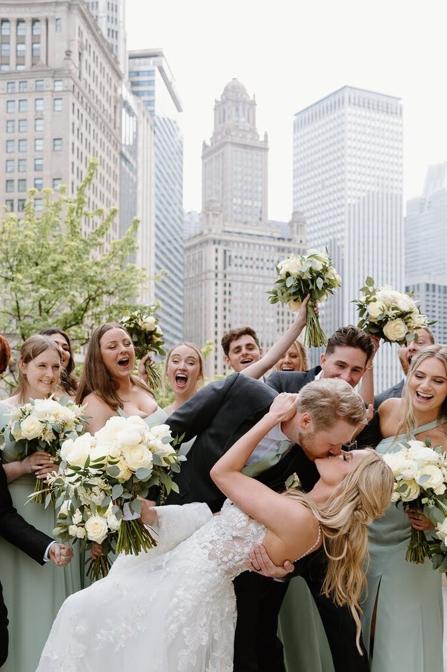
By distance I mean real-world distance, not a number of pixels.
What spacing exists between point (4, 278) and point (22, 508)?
22559mm

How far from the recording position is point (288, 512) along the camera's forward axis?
3375 millimetres

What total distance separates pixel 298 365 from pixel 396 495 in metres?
2.53

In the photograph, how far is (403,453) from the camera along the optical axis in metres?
4.07

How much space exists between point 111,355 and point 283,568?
2074mm

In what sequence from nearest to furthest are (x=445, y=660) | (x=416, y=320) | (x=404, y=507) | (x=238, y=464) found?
(x=238, y=464) < (x=404, y=507) < (x=416, y=320) < (x=445, y=660)

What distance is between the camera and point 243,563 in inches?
139

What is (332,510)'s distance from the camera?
3529 millimetres

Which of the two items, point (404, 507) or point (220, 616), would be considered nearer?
point (220, 616)

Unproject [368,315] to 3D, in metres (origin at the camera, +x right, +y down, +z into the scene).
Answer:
(1.01, -0.14, 5.40)

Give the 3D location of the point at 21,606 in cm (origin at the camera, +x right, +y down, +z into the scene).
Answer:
(-121, 162, 441)

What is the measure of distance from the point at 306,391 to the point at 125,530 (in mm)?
1070

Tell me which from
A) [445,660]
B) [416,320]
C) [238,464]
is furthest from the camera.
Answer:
[445,660]

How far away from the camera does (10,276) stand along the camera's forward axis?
25820mm

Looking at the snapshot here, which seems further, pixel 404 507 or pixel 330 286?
pixel 330 286

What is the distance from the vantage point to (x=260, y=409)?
4.01m

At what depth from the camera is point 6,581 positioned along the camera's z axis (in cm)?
443

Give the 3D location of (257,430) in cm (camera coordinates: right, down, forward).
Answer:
(15, 43, 344)

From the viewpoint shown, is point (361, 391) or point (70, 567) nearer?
point (70, 567)

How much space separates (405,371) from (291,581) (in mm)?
1662

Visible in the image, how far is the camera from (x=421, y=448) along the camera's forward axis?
4.04m

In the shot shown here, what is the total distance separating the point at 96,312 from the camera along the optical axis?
26.8m

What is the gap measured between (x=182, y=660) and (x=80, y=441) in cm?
112
